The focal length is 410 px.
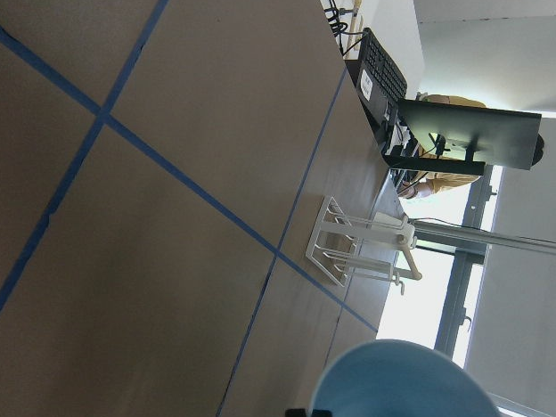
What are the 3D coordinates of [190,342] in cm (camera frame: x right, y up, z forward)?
(-11.6, -17.8, 54.8)

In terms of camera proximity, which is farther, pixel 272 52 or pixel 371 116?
pixel 371 116

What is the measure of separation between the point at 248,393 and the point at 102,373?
0.33 meters

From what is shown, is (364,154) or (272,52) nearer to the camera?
(272,52)

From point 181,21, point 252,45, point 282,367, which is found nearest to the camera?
point 181,21

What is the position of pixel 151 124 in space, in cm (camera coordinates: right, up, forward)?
(-13.3, 8.9, 43.7)

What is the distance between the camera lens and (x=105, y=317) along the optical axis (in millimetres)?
425

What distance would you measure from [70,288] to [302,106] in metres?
0.46

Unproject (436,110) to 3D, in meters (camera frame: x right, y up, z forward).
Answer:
(0.394, 0.243, 1.031)

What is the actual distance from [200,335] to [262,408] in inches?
11.08

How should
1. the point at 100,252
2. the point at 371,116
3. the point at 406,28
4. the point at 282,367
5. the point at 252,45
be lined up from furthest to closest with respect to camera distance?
the point at 406,28 → the point at 371,116 → the point at 282,367 → the point at 252,45 → the point at 100,252

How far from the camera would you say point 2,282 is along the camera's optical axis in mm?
333

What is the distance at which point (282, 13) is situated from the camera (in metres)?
0.61

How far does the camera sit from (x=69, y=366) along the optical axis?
399 millimetres

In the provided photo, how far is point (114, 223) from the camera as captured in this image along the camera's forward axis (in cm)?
41.7

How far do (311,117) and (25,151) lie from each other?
19.48 inches

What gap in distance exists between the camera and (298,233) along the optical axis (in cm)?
76.4

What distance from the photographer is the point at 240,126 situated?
22.27 inches

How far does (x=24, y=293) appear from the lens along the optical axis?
0.35 metres

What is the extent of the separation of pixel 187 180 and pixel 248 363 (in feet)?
1.15

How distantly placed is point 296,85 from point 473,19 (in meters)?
1.90

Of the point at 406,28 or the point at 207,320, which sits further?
the point at 406,28

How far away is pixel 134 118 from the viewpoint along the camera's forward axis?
16.41 inches
